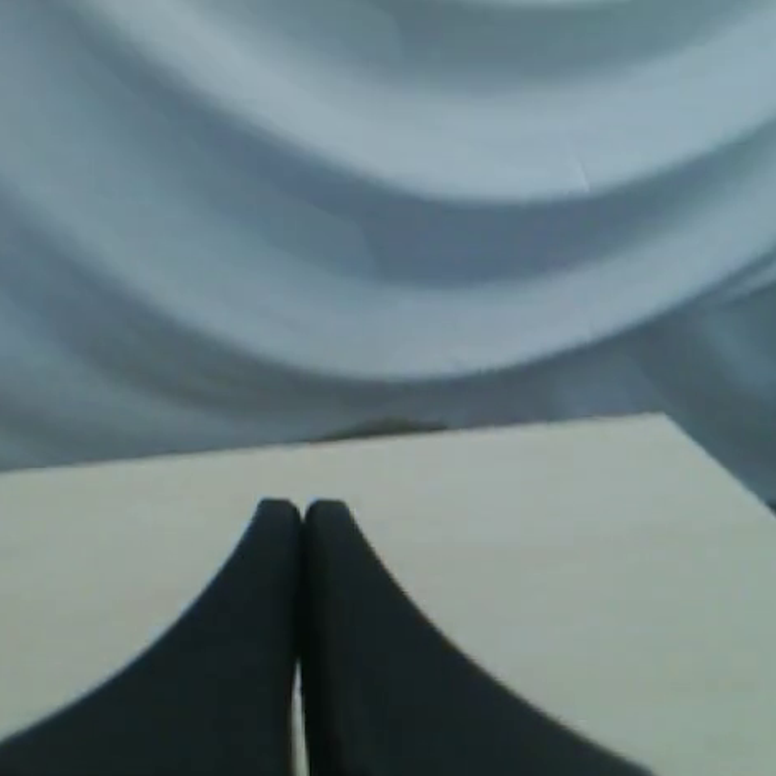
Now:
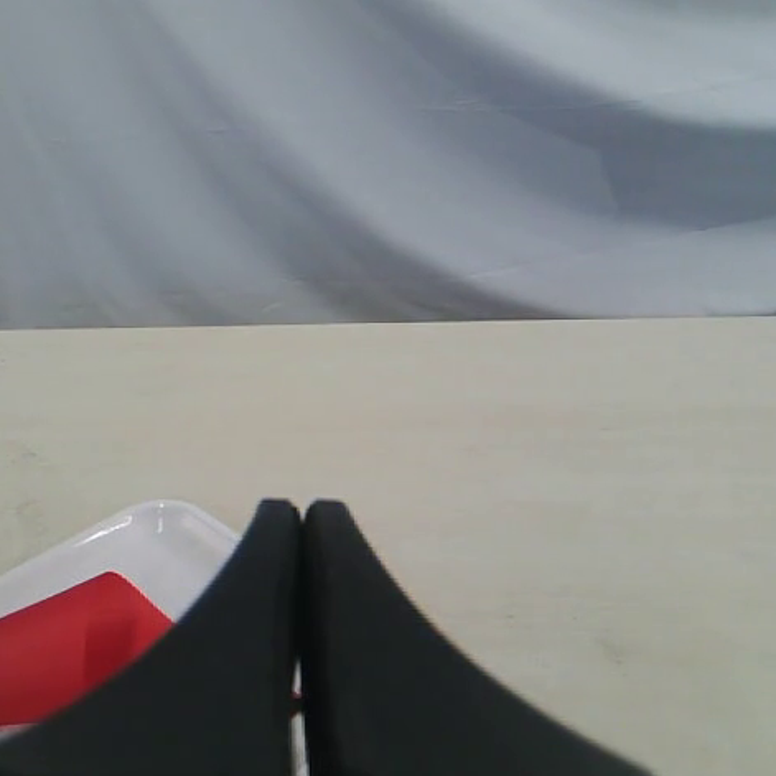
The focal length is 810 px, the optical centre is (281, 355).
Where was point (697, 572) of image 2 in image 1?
hidden
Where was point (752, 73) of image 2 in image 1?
[492, 153]
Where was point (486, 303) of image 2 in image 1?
[278, 372]
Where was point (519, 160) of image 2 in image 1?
[296, 237]
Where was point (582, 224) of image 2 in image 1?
[358, 293]
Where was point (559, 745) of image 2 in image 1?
on the gripper
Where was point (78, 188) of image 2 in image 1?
out of view
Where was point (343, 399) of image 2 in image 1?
[132, 562]
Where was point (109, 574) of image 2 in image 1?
out of view
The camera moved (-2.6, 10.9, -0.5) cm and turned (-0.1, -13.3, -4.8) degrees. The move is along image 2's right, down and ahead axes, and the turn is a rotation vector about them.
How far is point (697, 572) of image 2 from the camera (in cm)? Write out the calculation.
In image 1: hidden, so can't triangulate
Depth by eye: about 40.6 cm
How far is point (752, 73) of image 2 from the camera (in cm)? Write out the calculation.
In image 1: (492, 153)
Lens distortion: small
Without the rotation = (492, 153) rotated by (0.1, 13.3, 4.8) degrees = (729, 160)
Shift in y = 160 - 73 = 87 px
Pixels from centre = 160 - 355 = -195 px
Depth = (focal length * move down - pixels from centre * move ahead) / shift = (810 * 10.9 - (-195) * (-0.5)) / 87 = (8829 - 97.5) / 87 = 8731.5 / 87 = 100.4 cm
